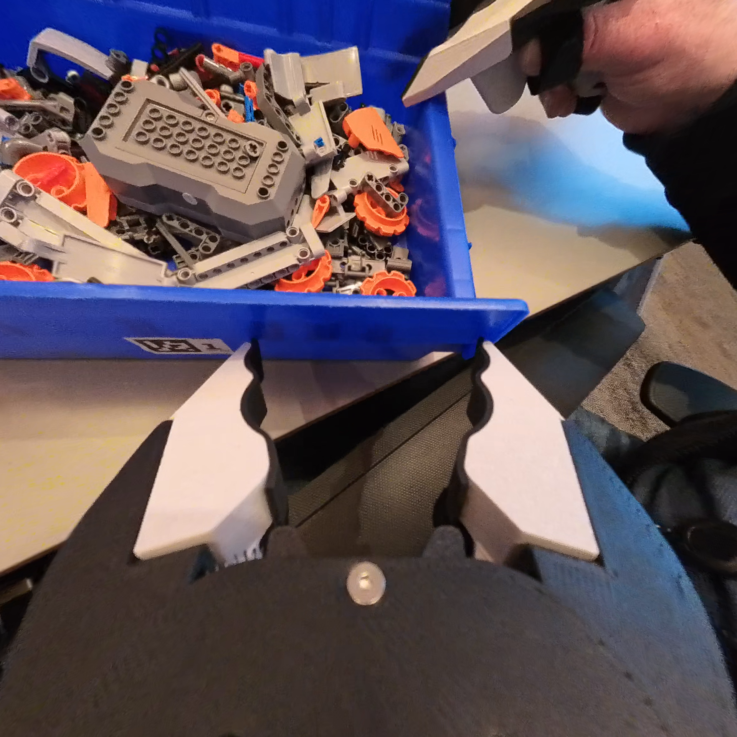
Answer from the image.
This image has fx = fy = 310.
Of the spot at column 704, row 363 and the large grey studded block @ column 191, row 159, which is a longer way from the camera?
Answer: The spot at column 704, row 363 is the more distant one.
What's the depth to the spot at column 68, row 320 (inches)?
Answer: Its depth is about 4.2 in.
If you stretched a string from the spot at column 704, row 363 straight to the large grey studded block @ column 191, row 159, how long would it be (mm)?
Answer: Looks like 1707 mm.
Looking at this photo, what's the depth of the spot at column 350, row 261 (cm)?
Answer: I'd estimate 18.6 cm.
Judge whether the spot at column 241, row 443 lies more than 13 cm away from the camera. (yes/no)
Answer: no
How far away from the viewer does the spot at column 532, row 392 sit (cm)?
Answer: 9.6 cm or so.
